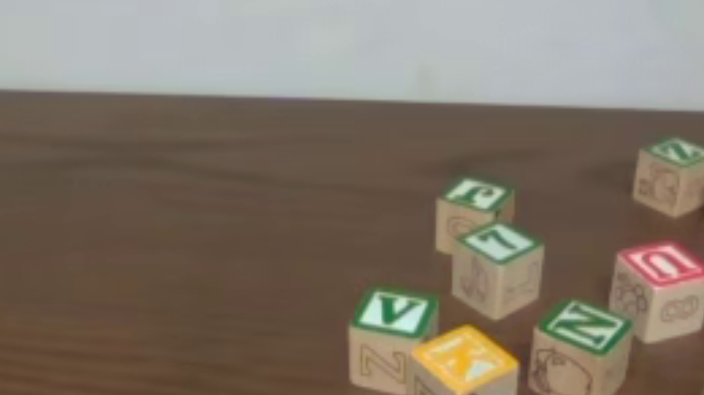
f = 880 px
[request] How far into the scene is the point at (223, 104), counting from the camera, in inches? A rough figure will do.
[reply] Depth: 25 in.
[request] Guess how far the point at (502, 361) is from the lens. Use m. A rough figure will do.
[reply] 0.33 m.
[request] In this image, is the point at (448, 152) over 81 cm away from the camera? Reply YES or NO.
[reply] NO
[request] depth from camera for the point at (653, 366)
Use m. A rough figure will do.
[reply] Somewhere near 0.37 m.
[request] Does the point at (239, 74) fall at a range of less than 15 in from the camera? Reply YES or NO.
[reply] NO
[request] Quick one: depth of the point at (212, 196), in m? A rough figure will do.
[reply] It's about 0.51 m away.
